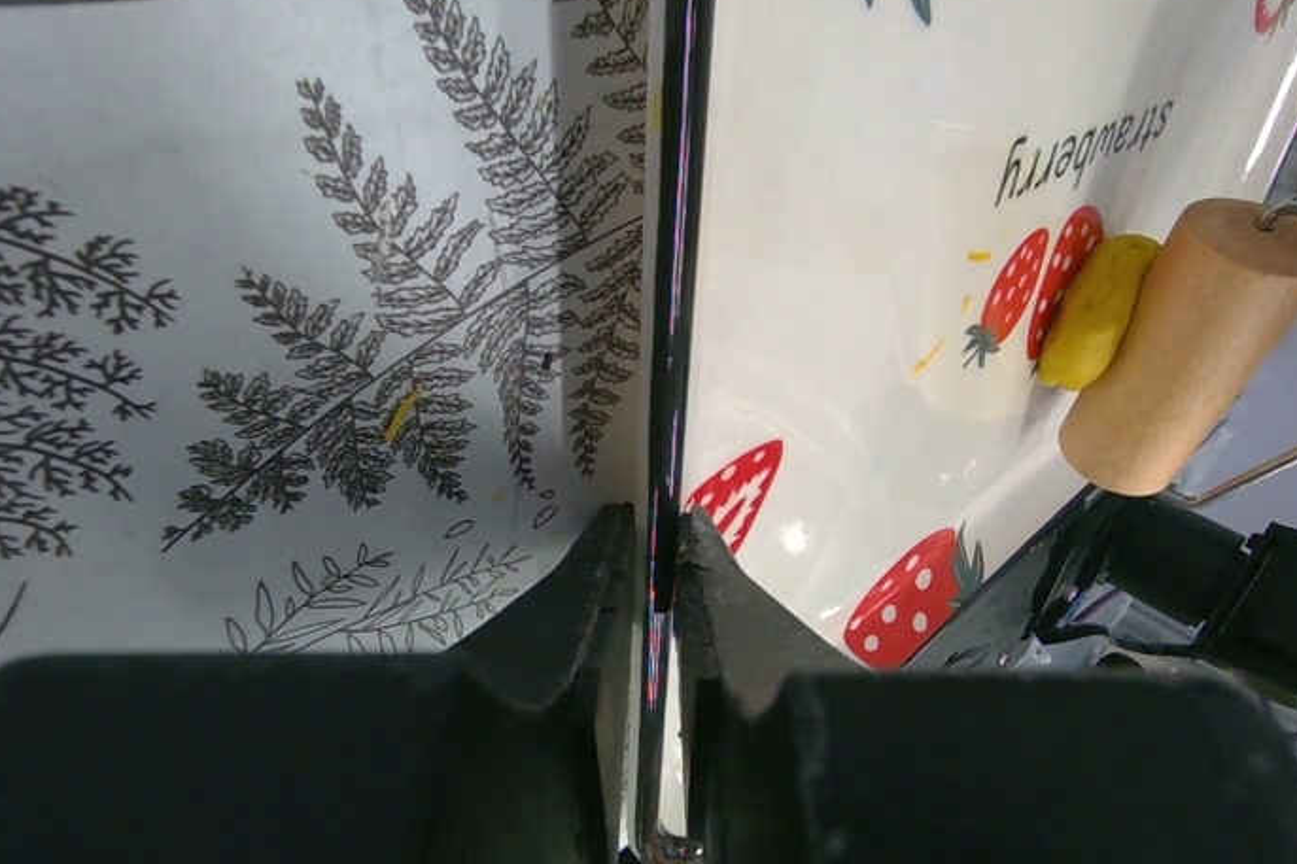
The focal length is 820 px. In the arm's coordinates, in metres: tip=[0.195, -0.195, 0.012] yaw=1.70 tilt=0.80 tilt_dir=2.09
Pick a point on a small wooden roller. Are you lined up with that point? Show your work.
Small wooden roller: at (1245, 263)
Where the gripper would land, going straight down: (636, 511)
Error right in the picture ≈ 0.181 m
Error up in the picture ≈ 0.012 m
Picture right, in the arm's axes = (cos(yaw), sin(yaw)) = (cos(1.70), sin(1.70)) = (-0.129, 0.992)
Picture up, in the arm's axes = (-sin(yaw), cos(yaw)) = (-0.992, -0.129)
Move = error right * picture right + error up * picture up = 0.181 * (-0.129, 0.992) + 0.012 * (-0.992, -0.129) = (-0.035, 0.178) m
New position = tip + move = (0.195, -0.195) + (-0.035, 0.178) = (0.160, -0.017) m
Distance to move = sqrt((-0.035)^2 + 0.178^2) = 0.181 m
Lined up (within 0.02 m)? 0.181 >= 0.02, so no
